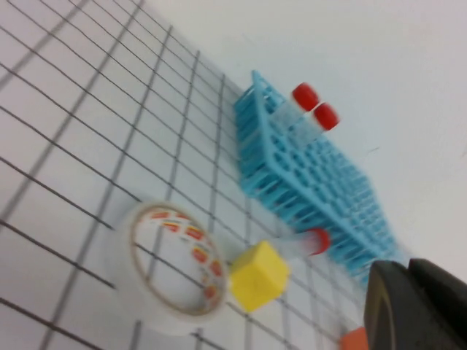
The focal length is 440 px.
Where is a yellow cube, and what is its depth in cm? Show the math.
Pixel: (258, 271)
Endpoints: (234, 295), (282, 258)
Span in the image = sqrt((282 - 234)**2 + (295 - 258)**2) = 61 px
Actual span ~ 4.9 cm
Depth = focal length * actual span / span in the image = 440 * 4.9 / 61 = 35.3 cm
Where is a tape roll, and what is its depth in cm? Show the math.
Pixel: (153, 305)
Endpoints: (132, 210), (198, 326)
Span in the image = sqrt((198 - 132)**2 + (326 - 210)**2) = 133 px
Actual span ~ 8.4 cm
Depth = focal length * actual span / span in the image = 440 * 8.4 / 133 = 27.8 cm
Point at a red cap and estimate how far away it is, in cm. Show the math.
Pixel: (305, 96)
Endpoints: (296, 87), (315, 106)
Span in the image = sqrt((315 - 296)**2 + (106 - 87)**2) = 27 px
Actual span ~ 2.9 cm
Depth = focal length * actual span / span in the image = 440 * 2.9 / 27 = 47.3 cm
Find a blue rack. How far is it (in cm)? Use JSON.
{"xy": [311, 186], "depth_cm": 48.1}
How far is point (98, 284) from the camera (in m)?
0.254
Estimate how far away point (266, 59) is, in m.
0.636
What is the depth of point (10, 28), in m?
0.336
